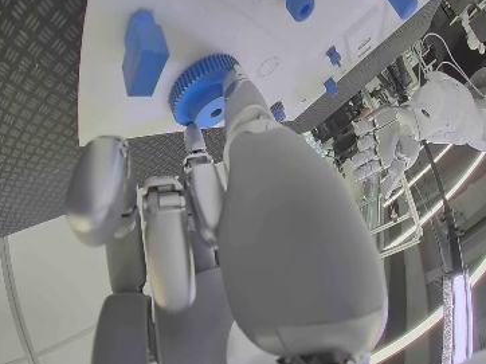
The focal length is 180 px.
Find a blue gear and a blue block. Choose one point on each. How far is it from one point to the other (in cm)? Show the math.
Blue gear: at (198, 96), depth ~ 11.7 cm
Blue block: at (145, 49), depth ~ 5.4 cm
Difference across the image ~ 0.4 cm
Depth difference = 11.7 - 5.4 = 6.3 cm
Straight-line distance = sqrt(difference across the image**2 + depth difference**2) = sqrt(0.4**2 + 6.3**2) = 6.3 cm
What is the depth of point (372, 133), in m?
0.264
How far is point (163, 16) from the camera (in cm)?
7.0
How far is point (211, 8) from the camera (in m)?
0.081
